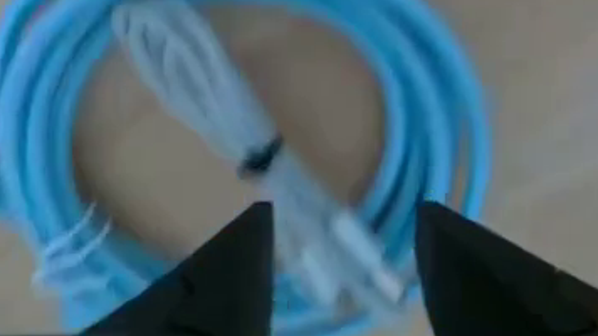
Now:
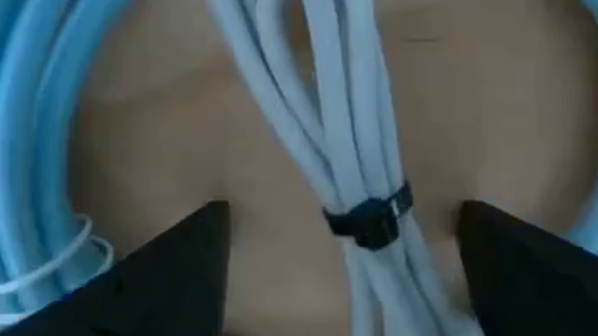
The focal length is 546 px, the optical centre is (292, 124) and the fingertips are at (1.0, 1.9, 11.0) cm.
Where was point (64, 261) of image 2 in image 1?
[82, 227]
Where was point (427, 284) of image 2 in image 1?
[309, 187]
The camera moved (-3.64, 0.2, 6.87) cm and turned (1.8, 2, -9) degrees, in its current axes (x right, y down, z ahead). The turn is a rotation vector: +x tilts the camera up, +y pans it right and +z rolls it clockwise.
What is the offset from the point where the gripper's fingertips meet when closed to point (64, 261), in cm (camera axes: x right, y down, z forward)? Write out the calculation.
Match in image 1: (82, 227)
Lens distortion: small
With the camera's turn undone = (82, 227) rotated by (-1.8, -2, 9) degrees = (43, 210)
Shift in y = 210 - 261 = -51 px
Pixels from centre = 210 - 124 = 86 px
Depth = (focal length * move down - pixels from centre * move ahead) / shift = (546 * 0.2 - 86 * 6.87) / (-51) = (109.2 - 590.82) / (-51) = -481.62 / (-51) = 9.4 cm
Right of the camera = (x - centre x) * depth / focal length = (64 - 292) * 9.4 / 546 = -3.9 cm
Down from the camera = (y - centre y) * depth / focal length = (261 - 124) * 9.4 / 546 = 2.4 cm
Offset = (right, down, depth) - fingertips = (-3.9, 2.4, 9.4) - (1.0, 1.9, 11.0) = (-4.9, 0.5, -1.6) cm
Is that point where the fingertips would close? maybe
